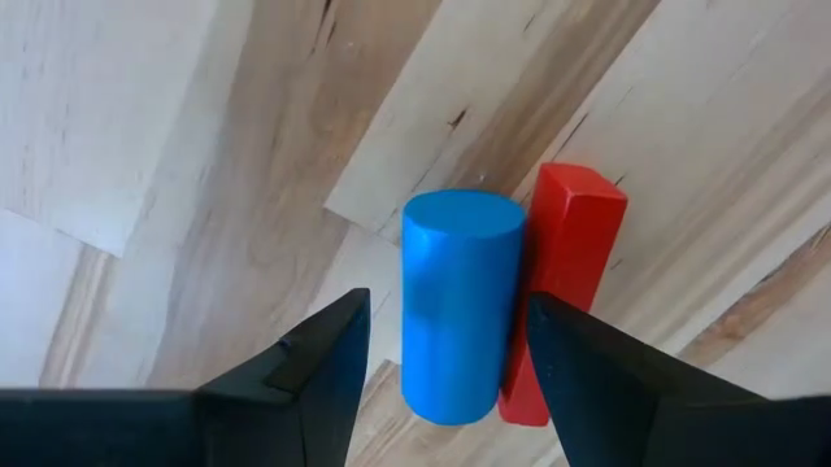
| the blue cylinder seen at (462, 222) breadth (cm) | 2.8 |
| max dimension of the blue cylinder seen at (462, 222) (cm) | 6.5 |
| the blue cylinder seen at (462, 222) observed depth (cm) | 9.8 |
